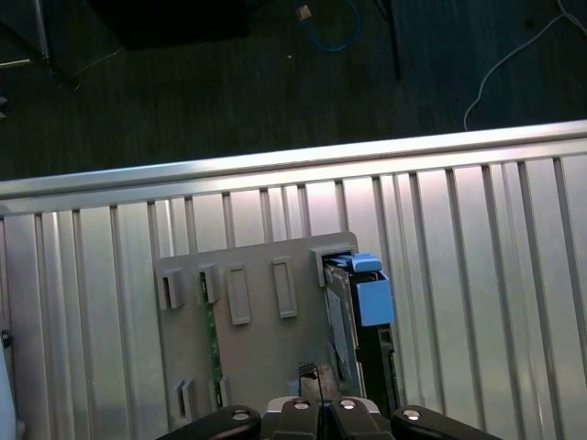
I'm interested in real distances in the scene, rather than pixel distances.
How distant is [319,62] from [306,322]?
1092 mm

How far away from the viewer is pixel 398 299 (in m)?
0.38

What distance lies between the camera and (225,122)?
1.21 metres

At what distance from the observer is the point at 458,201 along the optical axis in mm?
386

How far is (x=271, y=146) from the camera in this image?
121.1 cm

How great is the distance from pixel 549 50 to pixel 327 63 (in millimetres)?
784

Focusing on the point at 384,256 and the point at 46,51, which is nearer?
the point at 384,256

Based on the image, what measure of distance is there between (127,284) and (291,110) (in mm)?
973

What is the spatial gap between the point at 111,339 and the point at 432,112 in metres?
1.20

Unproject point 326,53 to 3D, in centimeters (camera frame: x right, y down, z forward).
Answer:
(11.4, -58.8, 124.1)

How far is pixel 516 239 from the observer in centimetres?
38.5

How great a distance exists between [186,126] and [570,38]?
4.509 ft

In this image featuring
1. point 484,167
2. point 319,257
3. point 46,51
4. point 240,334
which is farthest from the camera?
point 46,51

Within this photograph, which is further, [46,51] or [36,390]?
[46,51]

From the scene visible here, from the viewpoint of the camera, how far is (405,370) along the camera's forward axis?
0.37 metres

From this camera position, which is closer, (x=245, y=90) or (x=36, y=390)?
(x=36, y=390)

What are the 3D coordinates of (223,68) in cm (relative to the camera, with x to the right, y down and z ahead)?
(-24.0, -53.2, 122.9)

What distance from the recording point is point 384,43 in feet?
4.10

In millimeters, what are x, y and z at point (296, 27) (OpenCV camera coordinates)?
(10, -682, 1244)

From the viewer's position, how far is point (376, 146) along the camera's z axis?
1.266ft

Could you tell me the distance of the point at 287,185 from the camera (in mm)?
384

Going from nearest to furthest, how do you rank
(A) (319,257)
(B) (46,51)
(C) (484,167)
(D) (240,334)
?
(A) (319,257) < (D) (240,334) < (C) (484,167) < (B) (46,51)

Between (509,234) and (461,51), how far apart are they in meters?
1.12
